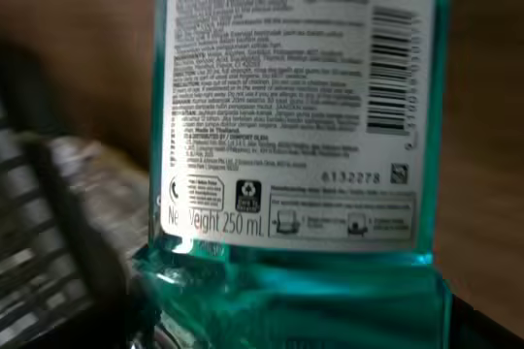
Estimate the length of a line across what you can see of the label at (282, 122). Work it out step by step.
Physical size: about 5.6 cm
Edges: (164, 120), (426, 126)
Apparent size = sqrt((426 - 164)^2 + (126 - 120)^2) = 262 px
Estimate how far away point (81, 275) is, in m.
0.363
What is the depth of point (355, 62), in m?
0.062
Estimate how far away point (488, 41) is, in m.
0.091
